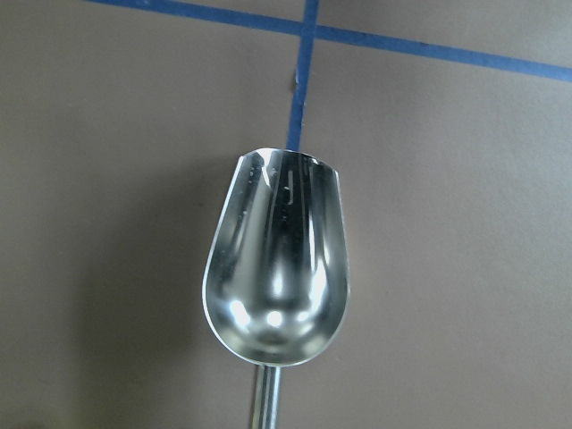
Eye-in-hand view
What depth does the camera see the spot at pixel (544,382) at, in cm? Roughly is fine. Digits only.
33
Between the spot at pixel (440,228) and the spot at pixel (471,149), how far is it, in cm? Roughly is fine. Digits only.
6
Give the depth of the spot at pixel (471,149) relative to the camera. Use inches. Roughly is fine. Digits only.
13
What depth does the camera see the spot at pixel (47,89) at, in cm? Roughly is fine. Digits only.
30
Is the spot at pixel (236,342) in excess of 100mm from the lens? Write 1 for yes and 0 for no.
1
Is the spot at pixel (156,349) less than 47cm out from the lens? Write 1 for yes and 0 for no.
1
